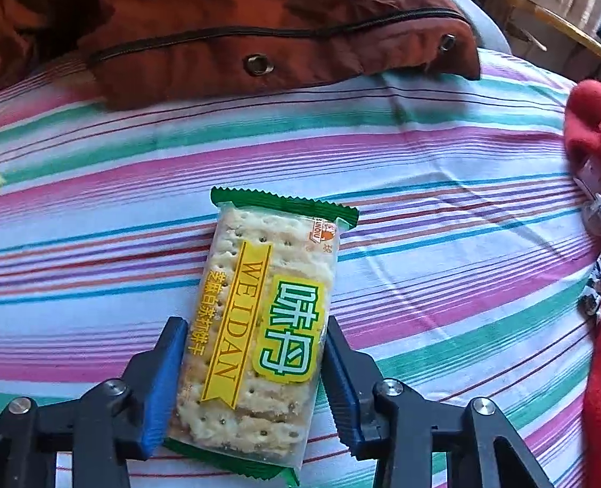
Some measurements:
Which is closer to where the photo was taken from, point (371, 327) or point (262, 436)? point (262, 436)
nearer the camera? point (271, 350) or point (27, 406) point (27, 406)
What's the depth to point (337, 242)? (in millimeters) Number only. 121
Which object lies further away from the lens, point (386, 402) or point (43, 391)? point (43, 391)
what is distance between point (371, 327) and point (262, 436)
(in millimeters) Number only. 70
